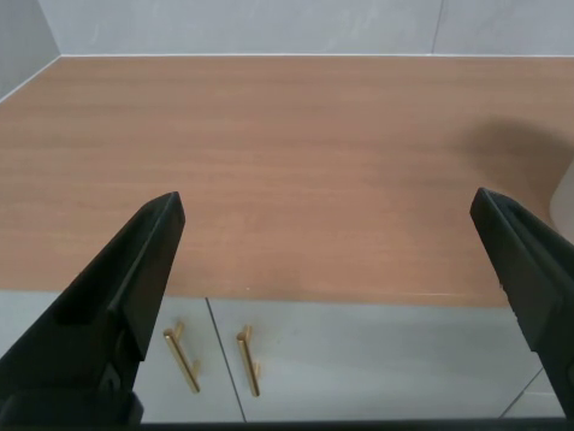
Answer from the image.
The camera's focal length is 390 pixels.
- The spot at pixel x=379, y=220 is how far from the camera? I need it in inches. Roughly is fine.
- 17in
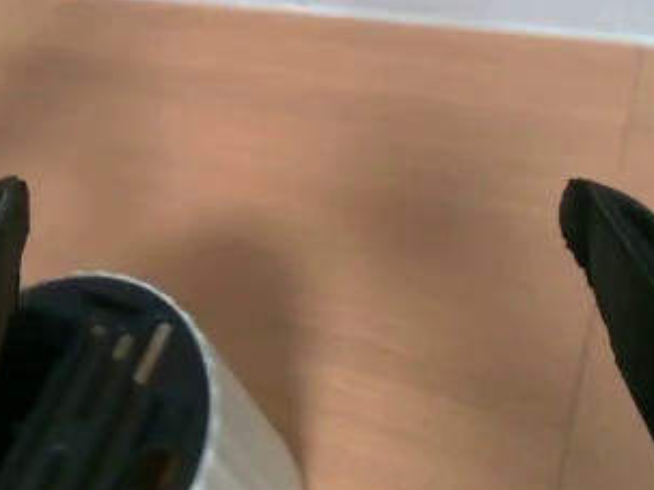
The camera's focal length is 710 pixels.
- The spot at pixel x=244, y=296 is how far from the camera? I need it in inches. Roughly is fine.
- 21in
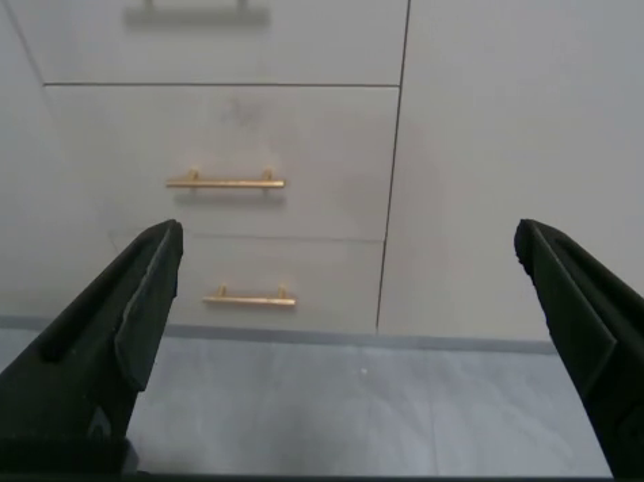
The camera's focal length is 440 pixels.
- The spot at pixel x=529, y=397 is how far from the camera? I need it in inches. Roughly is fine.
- 30in
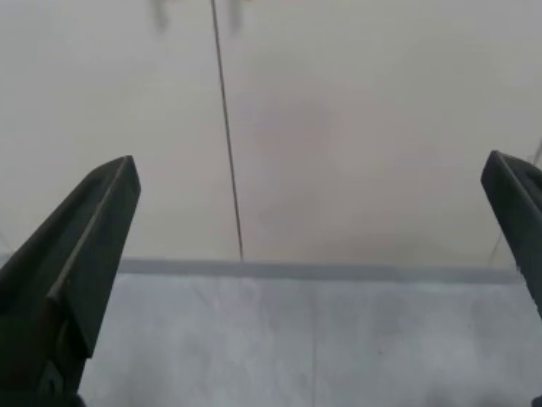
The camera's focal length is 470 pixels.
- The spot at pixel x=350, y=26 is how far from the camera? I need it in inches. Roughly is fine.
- 20in
